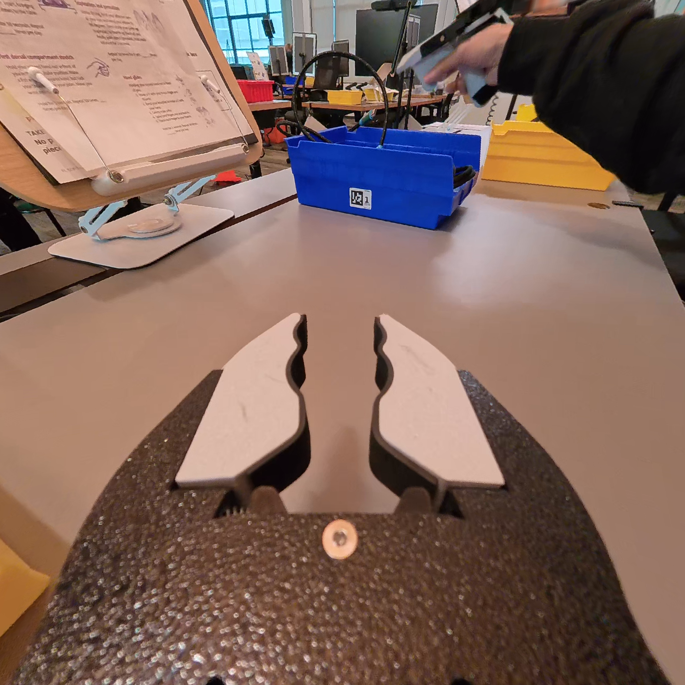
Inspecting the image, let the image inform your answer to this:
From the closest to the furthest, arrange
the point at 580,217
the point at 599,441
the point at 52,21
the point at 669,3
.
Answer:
the point at 599,441 < the point at 52,21 < the point at 580,217 < the point at 669,3

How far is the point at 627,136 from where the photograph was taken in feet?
1.073

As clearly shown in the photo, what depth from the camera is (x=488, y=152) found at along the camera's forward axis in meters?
0.666

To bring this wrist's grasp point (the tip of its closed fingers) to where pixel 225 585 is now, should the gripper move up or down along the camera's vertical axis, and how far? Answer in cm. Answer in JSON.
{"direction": "down", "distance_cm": 4.8}

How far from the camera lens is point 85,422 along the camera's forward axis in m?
0.200

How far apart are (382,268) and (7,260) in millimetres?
486

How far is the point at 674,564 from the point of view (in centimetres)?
14.3

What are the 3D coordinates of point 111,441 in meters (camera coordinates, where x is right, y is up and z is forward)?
(-0.153, -0.066, 0.190)

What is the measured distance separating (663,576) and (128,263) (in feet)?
1.723

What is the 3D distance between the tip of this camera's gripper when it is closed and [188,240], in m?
0.381

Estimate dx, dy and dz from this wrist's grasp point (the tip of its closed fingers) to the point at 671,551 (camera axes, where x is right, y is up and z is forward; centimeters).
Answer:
(16.9, -11.8, 0.4)

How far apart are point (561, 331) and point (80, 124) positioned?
0.482 meters

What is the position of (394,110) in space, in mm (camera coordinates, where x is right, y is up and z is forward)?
(575, 2557, 3162)

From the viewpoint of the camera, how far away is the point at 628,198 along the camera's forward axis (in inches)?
23.22

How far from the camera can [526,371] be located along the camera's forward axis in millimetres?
239

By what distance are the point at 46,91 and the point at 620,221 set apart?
2.536 feet

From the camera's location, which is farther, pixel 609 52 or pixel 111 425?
pixel 609 52

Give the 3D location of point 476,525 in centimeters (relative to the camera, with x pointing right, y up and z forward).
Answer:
(2.5, -3.5, 5.4)

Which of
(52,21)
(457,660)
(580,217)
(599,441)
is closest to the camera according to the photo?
(457,660)

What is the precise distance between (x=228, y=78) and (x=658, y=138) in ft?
1.787

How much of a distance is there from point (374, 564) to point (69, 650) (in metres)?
0.045

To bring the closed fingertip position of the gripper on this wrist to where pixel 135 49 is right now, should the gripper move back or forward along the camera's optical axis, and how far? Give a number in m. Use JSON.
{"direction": "forward", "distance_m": 0.174}

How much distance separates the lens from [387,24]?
4.853 meters

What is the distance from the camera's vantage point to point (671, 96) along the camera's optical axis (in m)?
0.294

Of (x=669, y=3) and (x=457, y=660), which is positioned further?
(x=669, y=3)

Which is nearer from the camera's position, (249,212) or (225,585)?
(225,585)

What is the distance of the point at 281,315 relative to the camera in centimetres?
29.4
